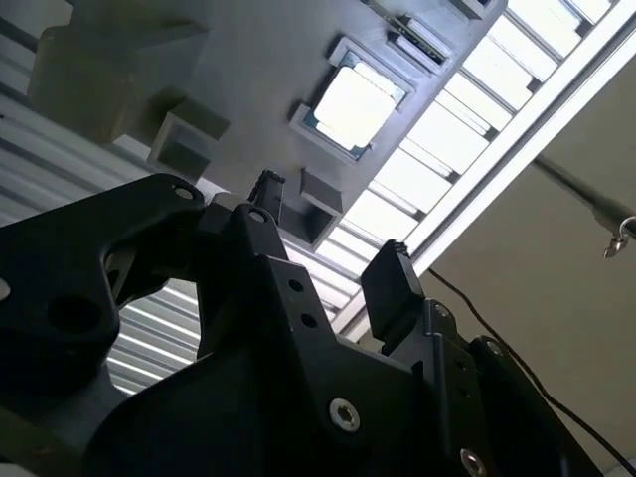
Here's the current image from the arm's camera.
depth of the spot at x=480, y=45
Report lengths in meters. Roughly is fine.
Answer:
About 0.25 m.
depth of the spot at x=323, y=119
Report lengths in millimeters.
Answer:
About 255 mm.
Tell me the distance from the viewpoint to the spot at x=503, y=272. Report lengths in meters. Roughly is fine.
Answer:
About 1.35 m.
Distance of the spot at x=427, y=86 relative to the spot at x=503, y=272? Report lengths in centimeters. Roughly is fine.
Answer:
About 125 cm.
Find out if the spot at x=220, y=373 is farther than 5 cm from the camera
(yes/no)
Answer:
Yes.
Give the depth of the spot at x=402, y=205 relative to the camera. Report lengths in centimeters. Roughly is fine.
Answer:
About 31 cm.
